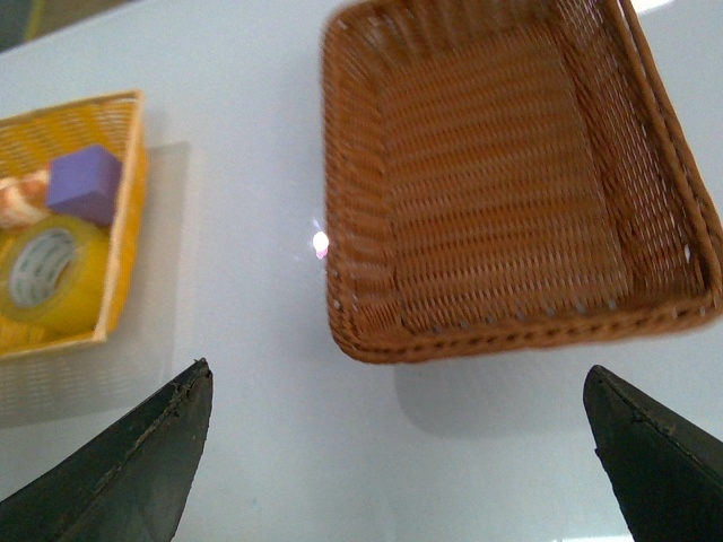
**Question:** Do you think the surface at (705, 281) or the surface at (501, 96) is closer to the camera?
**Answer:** surface at (705, 281)

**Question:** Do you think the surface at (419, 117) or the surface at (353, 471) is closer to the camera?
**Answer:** surface at (353, 471)

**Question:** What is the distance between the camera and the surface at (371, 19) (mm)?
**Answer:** 398

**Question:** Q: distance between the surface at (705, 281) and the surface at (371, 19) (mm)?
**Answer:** 331

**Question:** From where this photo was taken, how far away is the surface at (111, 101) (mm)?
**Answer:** 440

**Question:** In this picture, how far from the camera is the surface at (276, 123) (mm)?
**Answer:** 445

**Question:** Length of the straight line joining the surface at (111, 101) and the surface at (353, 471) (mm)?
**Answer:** 413

